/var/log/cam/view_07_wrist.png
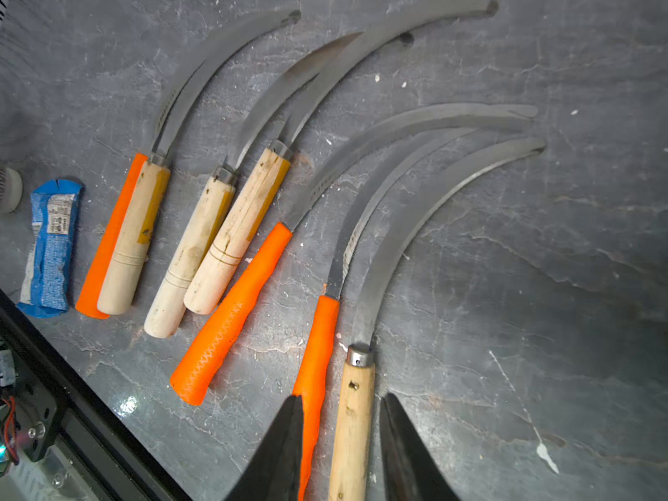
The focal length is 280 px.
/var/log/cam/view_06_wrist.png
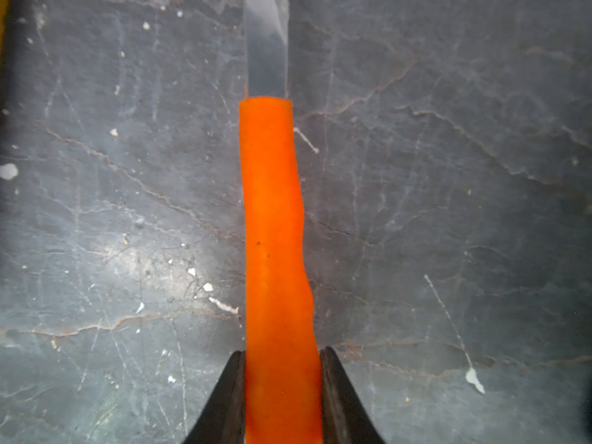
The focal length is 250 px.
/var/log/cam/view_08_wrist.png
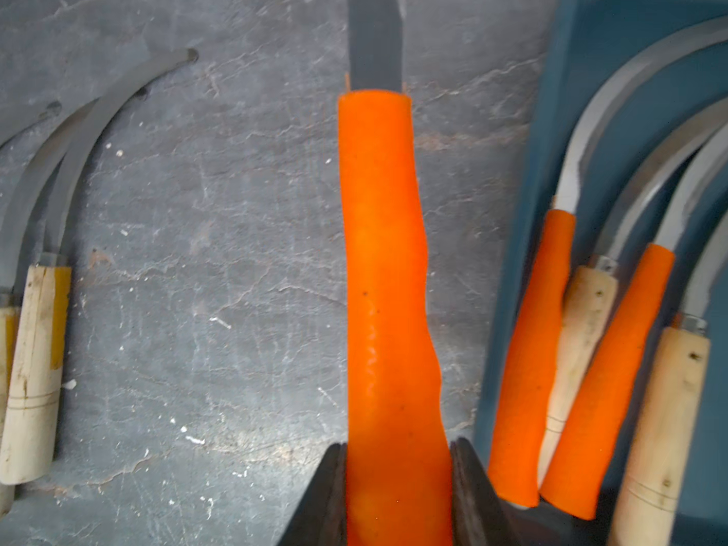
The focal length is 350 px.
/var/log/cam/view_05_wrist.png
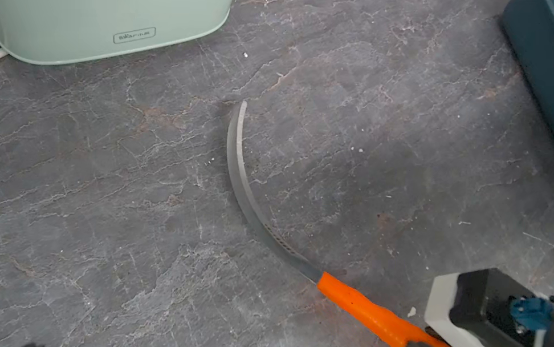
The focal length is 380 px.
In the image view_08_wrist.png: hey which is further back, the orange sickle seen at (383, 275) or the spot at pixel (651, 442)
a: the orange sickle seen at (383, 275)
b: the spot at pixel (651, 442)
b
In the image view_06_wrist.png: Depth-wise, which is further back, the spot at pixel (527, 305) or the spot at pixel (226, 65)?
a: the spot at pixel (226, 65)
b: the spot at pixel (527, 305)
b
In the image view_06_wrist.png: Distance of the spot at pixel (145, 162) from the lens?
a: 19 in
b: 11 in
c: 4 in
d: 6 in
c
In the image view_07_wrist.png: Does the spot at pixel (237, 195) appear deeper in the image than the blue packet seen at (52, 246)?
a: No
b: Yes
a
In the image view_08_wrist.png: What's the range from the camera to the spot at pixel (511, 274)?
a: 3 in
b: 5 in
b
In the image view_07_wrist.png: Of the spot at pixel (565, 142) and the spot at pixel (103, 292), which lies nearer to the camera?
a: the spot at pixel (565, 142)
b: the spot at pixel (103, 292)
a
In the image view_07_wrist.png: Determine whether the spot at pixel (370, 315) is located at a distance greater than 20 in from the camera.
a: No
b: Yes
a
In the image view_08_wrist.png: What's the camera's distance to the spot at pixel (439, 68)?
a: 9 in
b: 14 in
a
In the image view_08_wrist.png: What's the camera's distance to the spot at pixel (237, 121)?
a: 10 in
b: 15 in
a
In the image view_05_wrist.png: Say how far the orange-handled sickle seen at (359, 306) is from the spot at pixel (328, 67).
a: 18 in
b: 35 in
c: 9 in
c
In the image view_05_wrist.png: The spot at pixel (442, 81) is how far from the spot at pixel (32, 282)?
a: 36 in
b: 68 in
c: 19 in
c
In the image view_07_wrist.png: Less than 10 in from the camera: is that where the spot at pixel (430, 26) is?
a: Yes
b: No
a
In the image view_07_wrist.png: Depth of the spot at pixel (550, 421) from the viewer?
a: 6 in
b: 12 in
a
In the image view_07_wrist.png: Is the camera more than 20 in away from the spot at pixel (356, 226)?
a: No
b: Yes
a
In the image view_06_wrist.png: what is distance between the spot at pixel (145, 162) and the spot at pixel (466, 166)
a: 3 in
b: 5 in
b
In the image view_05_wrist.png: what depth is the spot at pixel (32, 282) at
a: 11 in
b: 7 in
a
